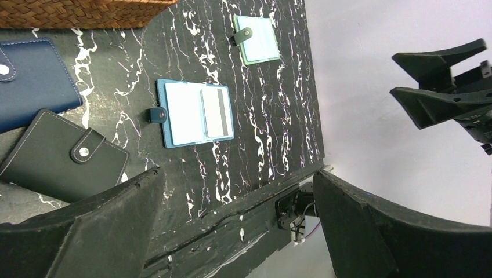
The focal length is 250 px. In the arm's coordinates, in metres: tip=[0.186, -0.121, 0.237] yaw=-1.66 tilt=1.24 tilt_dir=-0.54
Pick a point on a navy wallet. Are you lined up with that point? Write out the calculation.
Navy wallet: at (38, 87)
Going straight down, the gripper lands at: (91, 173)
Error right in the image ≈ -0.055 m
Error up in the image ≈ 0.083 m
Image right, in the arm's axes = (cos(yaw), sin(yaw)) = (cos(-1.66), sin(-1.66)) = (-0.089, -0.996)
Image up, in the arm's axes = (-sin(yaw), cos(yaw)) = (0.996, -0.089)
Move = error right × image right + error up × image up = -0.055 × (-0.089, -0.996) + 0.083 × (0.996, -0.089) = (0.088, 0.047) m
New position = tip + move = (0.186, -0.121) + (0.088, 0.047) = (0.274, -0.074) m
Length of the move = √(0.088² + 0.047²) = 0.100 m
Lined up (within 0.02 m)? 0.100 ≥ 0.02, so no
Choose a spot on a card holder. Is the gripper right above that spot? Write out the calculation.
Card holder: at (64, 162)
Going straight down, the gripper lands at: (91, 173)
Error right in the image ≈ -0.027 m
Error up in the image ≈ 0.011 m
Image right, in the arm's axes = (cos(yaw), sin(yaw)) = (cos(-1.66), sin(-1.66)) = (-0.089, -0.996)
Image up, in the arm's axes = (-sin(yaw), cos(yaw)) = (0.996, -0.089)
Move = error right × image right + error up × image up = -0.027 × (-0.089, -0.996) + 0.011 × (0.996, -0.089) = (0.013, 0.026) m
New position = tip + move = (0.186, -0.121) + (0.013, 0.026) = (0.199, -0.095) m
Length of the move = √(0.013² + 0.026²) = 0.029 m
Lined up (within 0.02 m)? 0.029 ≥ 0.02, so no
